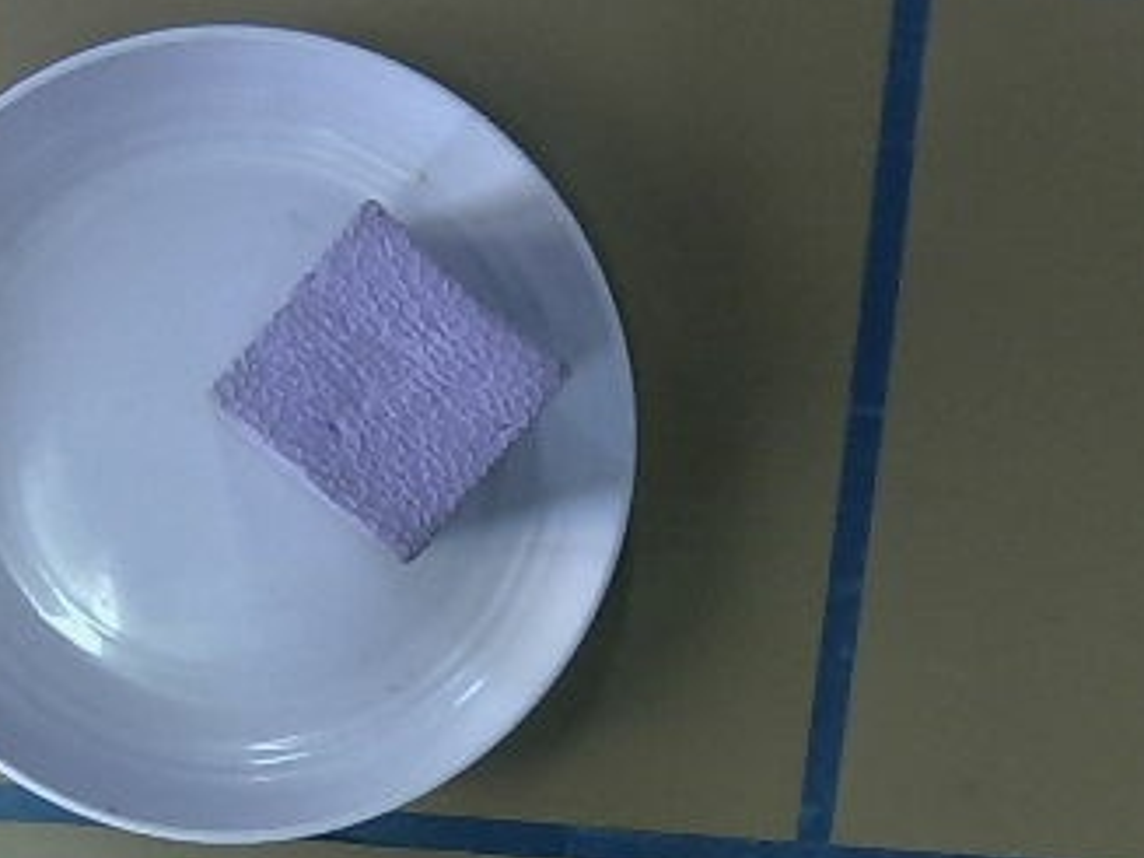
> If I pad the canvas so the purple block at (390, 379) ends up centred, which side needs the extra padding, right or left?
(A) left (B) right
A
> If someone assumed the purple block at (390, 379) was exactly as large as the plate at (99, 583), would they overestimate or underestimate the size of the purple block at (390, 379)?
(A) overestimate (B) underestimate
A
